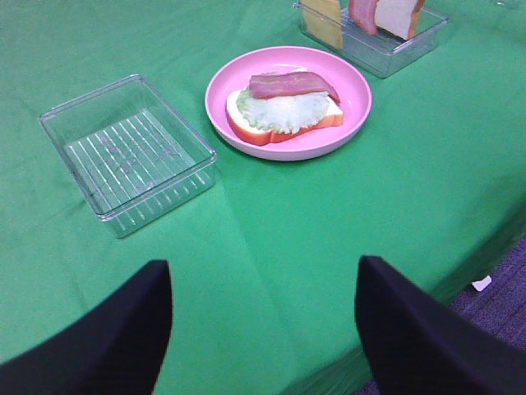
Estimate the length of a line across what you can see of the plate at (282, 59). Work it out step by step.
Real span ≈ 20.8 cm
Opposite edges: (205, 103), (371, 103)
Span in the image = 371 - 205 = 166 px
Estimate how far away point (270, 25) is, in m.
0.688
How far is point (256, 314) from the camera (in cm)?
36.4
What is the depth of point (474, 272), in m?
0.447
